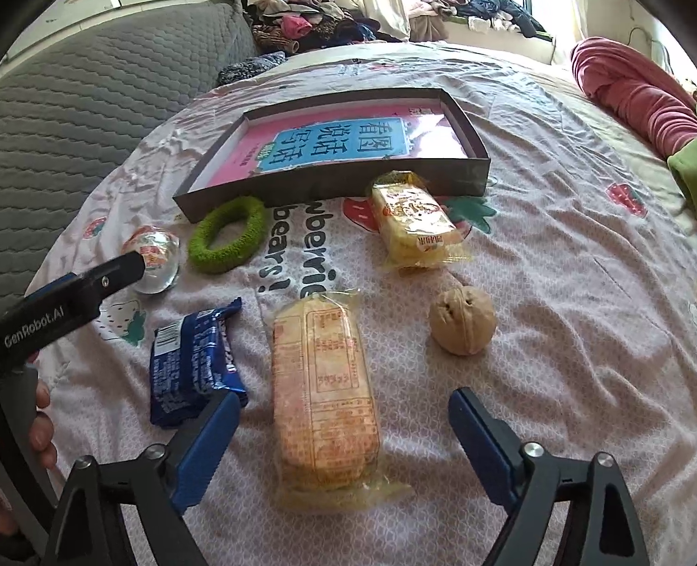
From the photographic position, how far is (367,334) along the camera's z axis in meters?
0.147

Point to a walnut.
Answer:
[462, 322]

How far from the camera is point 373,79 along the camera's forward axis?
0.452m

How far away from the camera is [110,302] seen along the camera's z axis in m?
0.206

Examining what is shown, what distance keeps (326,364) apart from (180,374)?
0.087m

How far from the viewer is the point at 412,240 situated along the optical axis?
15.4cm

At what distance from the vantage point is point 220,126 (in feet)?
1.452

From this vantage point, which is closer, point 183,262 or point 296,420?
point 296,420

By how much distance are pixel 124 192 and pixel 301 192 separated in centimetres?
39.9

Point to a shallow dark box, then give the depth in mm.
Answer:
[330, 185], 236 mm

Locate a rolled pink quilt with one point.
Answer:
[637,94]

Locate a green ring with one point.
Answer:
(230,236)

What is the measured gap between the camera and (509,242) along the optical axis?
180 millimetres

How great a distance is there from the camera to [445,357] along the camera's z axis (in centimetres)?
13.0

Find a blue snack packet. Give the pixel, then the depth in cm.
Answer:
[195,362], 13.4 cm

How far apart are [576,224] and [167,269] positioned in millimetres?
335

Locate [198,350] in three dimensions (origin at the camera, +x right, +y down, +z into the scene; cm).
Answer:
(-8.2, 3.5, 13.8)

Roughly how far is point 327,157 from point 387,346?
0.225 meters

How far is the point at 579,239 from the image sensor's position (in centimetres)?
16.9

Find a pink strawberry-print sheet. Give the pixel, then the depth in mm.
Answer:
(558, 276), 154 mm

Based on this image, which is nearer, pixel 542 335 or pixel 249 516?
pixel 249 516

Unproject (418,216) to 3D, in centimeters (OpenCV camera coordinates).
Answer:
(4.3, -4.1, 16.8)

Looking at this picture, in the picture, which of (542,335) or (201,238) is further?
(201,238)
